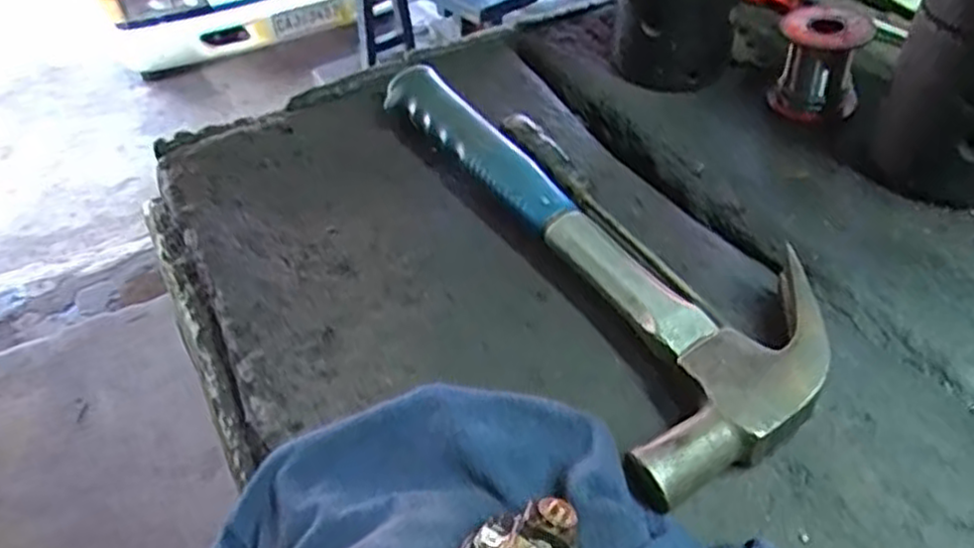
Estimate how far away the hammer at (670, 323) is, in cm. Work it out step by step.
Edge pixels: (410, 65), (688, 498)
Physical size parallel to the image plane: about 28.2 cm
Size in the image = sqrt((688 - 410)^2 + (498 - 65)^2) = 515 px
Focal length: about 740 px
Distance from the camera = focal length * physical size / size in the image = 740 * 28.2 / 515 = 40.5 cm
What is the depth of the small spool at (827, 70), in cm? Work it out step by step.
Edge pixels: (830, 5), (808, 123)
Physical size parallel to the image plane: about 7.6 cm
Size in the image = sqrt((830 - 808)^2 + (123 - 5)^2) = 120 px
Distance from the camera = focal length * physical size / size in the image = 740 * 7.6 / 120 = 46.9 cm
